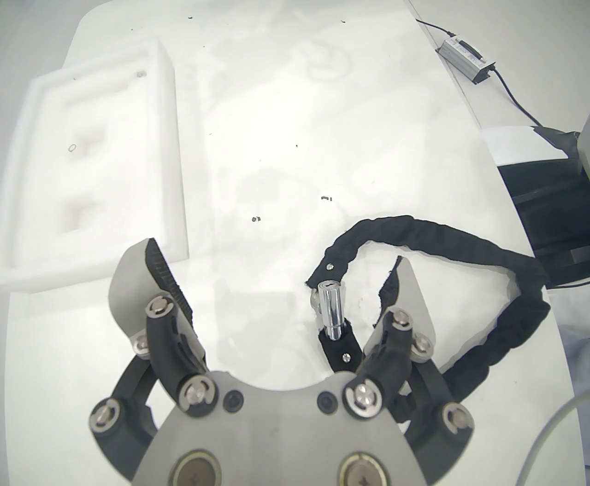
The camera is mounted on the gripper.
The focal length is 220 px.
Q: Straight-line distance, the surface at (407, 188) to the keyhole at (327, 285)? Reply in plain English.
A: A straight line from the surface at (407, 188) to the keyhole at (327, 285) would be 6.0 inches long.
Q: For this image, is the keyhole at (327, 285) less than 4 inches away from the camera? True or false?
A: False.
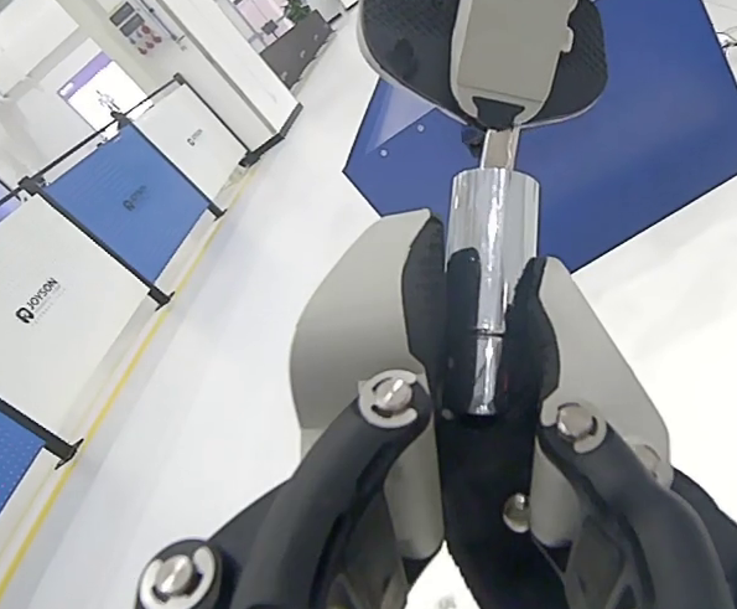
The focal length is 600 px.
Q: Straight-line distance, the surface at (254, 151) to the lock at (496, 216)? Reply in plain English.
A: A straight line from the surface at (254, 151) to the lock at (496, 216) would be 266.3 inches long.
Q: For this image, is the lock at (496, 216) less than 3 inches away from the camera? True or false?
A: False.
